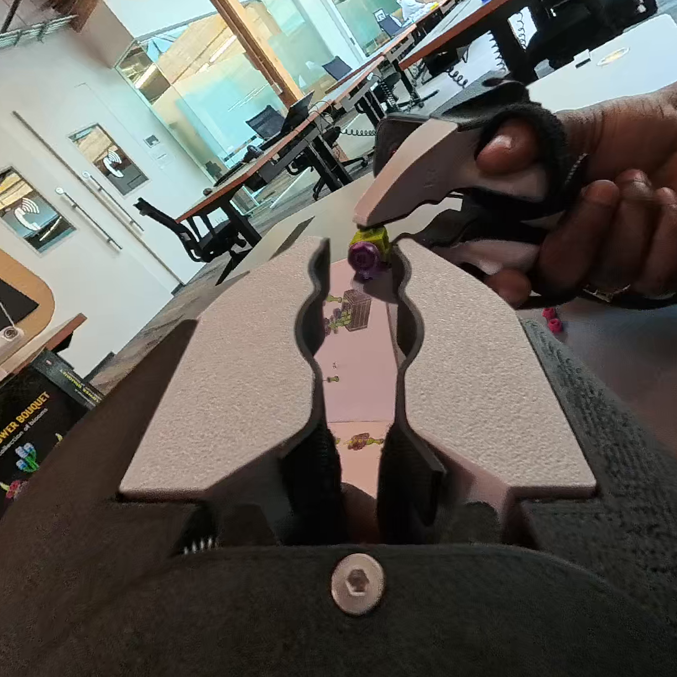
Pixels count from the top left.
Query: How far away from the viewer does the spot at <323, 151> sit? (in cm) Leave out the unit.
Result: 342.8
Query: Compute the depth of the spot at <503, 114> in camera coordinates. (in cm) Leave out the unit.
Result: 15.1
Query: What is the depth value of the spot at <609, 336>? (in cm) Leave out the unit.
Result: 21.1
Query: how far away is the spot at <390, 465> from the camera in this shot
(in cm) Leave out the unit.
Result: 22.8
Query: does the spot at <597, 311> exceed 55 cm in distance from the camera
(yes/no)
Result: No.
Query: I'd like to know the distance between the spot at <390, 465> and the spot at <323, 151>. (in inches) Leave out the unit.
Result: 140.6
